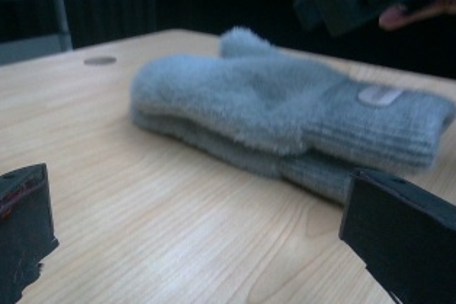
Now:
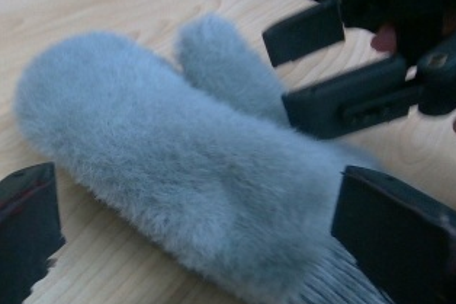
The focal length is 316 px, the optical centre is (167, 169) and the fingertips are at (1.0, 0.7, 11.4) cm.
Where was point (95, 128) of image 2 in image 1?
[180, 76]
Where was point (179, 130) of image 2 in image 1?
[228, 65]
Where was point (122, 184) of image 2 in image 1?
[197, 95]
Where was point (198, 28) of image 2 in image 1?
[229, 35]
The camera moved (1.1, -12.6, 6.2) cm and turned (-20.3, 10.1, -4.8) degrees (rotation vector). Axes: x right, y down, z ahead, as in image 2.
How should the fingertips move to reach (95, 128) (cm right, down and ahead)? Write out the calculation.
In image 1: (180, 76)
Lens distortion: small
Corrected for the turn = (180, 76) rotated by (20.3, -10.1, 4.8) degrees = (135, -69)
Parallax in y = -69 - 128 = -197 px
Pixels from centre = -69 - 169 = -238 px
Depth = (focal length * move down - pixels from centre * move ahead) / parallax = (316 * (-12.6) - (-238) * 6.2) / (-197) = (-3981.6 - (-1475.6)) / (-197) = -2506 / (-197) = 12.7 cm
Right of the camera = (x - centre x) * depth / focal length = (95 - 167) * 12.7 / 316 = -2.9 cm
Down from the camera = (y - centre y) * depth / focal length = (128 - 169) * 12.7 / 316 = -1.6 cm
Offset = (right, down, depth) - fingertips = (-2.9, -1.6, 12.7) - (1.0, 0.7, 11.4) = (-3.9, -2.3, 1.3) cm
Would the fingertips close on that exact spot? no
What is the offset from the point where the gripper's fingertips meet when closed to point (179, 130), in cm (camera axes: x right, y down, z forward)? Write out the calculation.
In image 1: (228, 65)
Lens distortion: small
Corrected for the turn = (228, 65) rotated by (20.3, -10.1, 4.8) degrees = (193, -73)
Parallax in y = -73 - 130 = -203 px
Pixels from centre = -73 - 169 = -242 px
Depth = (focal length * move down - pixels from centre * move ahead) / parallax = (316 * (-12.6) - (-242) * 6.2) / (-203) = (-3981.6 - (-1500.4)) / (-203) = -2481.2 / (-203) = 12.2 cm
Right of the camera = (x - centre x) * depth / focal length = (179 - 167) * 12.2 / 316 = 0.5 cm
Down from the camera = (y - centre y) * depth / focal length = (130 - 169) * 12.2 / 316 = -1.5 cm
Offset = (right, down, depth) - fingertips = (0.5, -1.5, 12.2) - (1.0, 0.7, 11.4) = (-0.5, -2.2, 0.8) cm
Would the fingertips close on that exact spot? no
